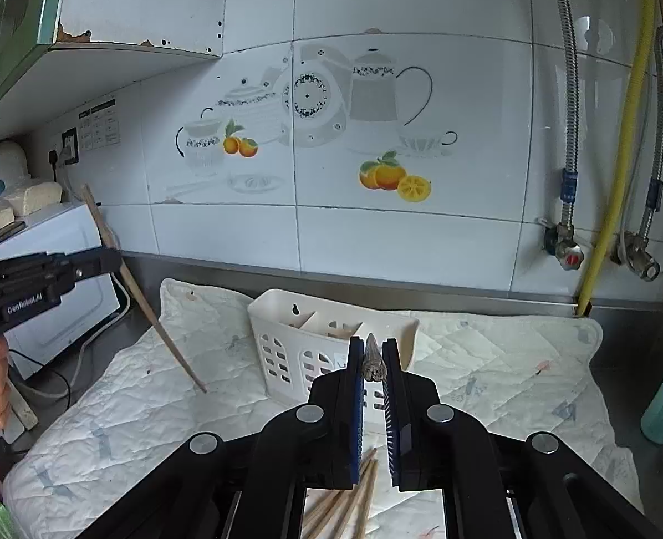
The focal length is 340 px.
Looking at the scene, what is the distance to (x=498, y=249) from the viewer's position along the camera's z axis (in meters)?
0.441

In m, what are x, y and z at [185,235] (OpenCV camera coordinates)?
(-0.280, -0.062, 0.609)

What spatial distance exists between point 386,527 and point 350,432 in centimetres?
28.8

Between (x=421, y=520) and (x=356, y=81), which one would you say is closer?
(x=421, y=520)

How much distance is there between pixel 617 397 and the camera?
1.162 feet

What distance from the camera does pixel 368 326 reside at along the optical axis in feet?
1.269

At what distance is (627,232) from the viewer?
348mm

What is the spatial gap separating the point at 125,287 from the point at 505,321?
0.778 metres

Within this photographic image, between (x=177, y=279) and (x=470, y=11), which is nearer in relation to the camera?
(x=470, y=11)

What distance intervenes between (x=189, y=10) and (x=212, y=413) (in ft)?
1.828

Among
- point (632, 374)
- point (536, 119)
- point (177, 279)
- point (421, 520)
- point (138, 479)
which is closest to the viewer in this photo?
point (421, 520)

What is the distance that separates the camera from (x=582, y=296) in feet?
1.332

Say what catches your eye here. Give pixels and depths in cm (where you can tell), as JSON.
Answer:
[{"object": "chopstick", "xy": [372, 364]}, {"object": "caddy", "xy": [309, 335], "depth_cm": 34.9}]

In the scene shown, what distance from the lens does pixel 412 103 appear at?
39.9 cm

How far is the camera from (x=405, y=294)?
492 millimetres

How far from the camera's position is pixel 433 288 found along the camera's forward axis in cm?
48.6

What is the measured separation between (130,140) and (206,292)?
34.7 cm

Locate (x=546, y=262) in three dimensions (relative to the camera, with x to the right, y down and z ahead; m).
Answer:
(0.309, -0.009, 0.424)
